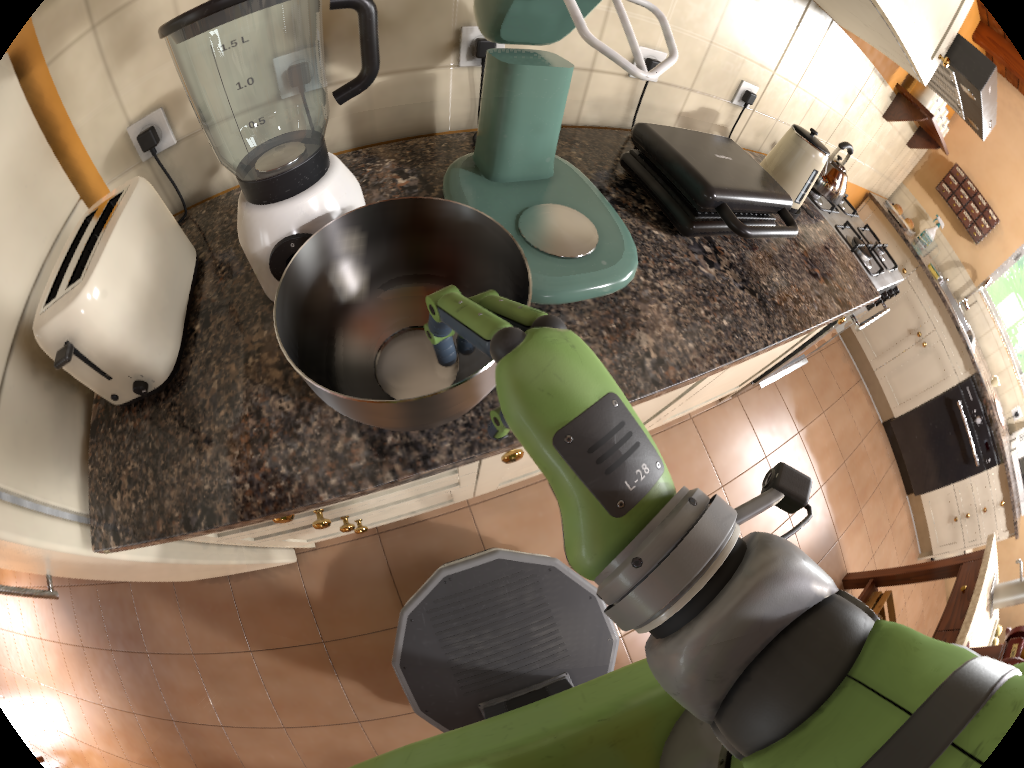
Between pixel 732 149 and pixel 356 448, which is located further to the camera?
pixel 732 149

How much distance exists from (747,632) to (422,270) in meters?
0.393

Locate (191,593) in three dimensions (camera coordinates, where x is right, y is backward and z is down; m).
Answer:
(-1.250, -0.860, 0.817)

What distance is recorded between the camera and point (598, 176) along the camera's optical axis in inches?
23.36

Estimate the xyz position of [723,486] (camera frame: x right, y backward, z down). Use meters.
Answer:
(0.895, -1.326, 0.434)

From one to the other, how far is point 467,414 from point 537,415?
246 millimetres

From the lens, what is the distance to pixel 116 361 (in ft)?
0.791

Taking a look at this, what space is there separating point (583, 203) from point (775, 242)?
19.33 inches

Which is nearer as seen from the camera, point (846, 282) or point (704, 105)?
point (846, 282)

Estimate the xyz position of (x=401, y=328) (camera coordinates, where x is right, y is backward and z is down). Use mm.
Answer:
(-123, -390, -62)

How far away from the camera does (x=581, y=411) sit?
0.133 metres

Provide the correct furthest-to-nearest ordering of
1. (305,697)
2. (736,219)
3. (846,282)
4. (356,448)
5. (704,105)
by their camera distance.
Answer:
(305,697) > (704,105) > (846,282) > (736,219) > (356,448)

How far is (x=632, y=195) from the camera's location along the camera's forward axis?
582 millimetres

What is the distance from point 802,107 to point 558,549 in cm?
176.9

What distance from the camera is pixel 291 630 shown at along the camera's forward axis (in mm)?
905

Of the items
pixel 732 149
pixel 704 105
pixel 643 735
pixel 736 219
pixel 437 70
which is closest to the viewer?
pixel 643 735

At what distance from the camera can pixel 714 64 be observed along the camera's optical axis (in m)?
0.554

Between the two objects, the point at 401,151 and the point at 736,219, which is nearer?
the point at 736,219

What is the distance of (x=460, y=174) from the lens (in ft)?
1.607

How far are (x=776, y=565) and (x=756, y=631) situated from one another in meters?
0.024

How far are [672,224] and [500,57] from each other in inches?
15.72

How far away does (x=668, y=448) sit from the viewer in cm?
136.9

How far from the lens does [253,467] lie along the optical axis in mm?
316
